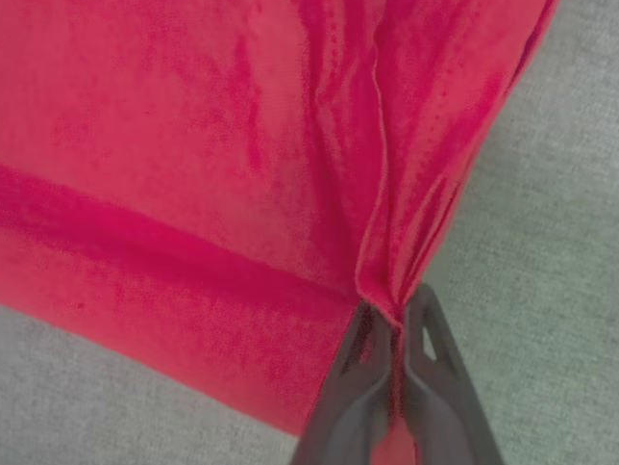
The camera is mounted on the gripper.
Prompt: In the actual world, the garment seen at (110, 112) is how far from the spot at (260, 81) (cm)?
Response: 4.4

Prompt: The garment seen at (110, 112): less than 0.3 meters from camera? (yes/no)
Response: yes

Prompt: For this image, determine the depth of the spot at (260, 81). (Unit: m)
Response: 0.125

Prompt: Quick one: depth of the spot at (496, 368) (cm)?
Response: 12.7

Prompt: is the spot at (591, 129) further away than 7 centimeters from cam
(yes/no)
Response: yes

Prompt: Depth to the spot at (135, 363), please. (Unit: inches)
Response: 6.1

